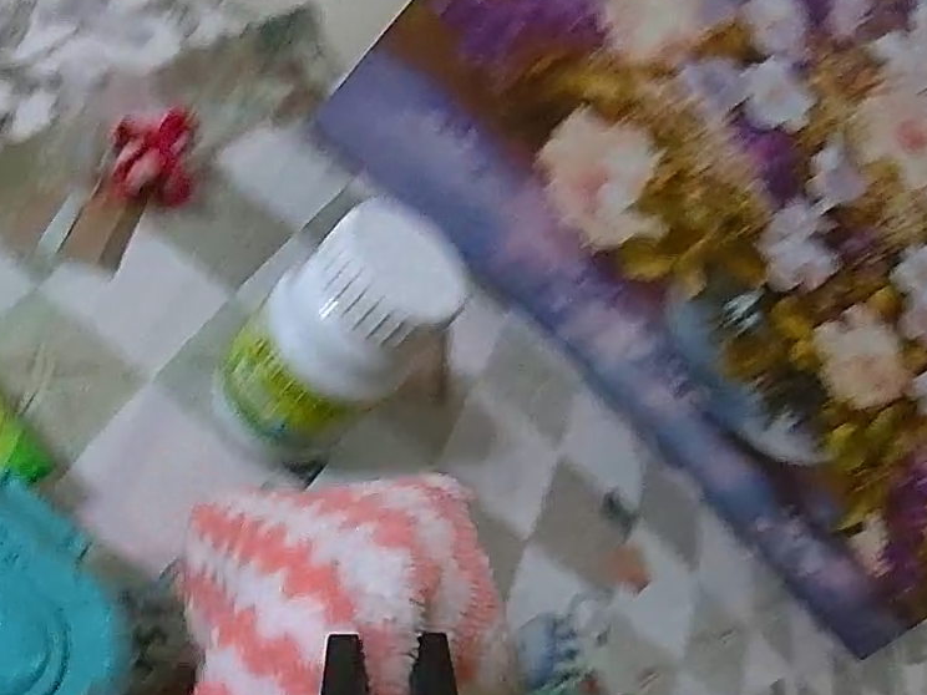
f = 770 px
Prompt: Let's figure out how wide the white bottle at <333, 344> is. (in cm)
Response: 5.6cm

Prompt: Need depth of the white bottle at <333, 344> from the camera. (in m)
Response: 0.254m

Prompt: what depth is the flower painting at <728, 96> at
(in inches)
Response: 14.2in

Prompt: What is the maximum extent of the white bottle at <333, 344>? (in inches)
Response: 4.3in

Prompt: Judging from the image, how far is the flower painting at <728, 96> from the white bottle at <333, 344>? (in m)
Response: 0.289m

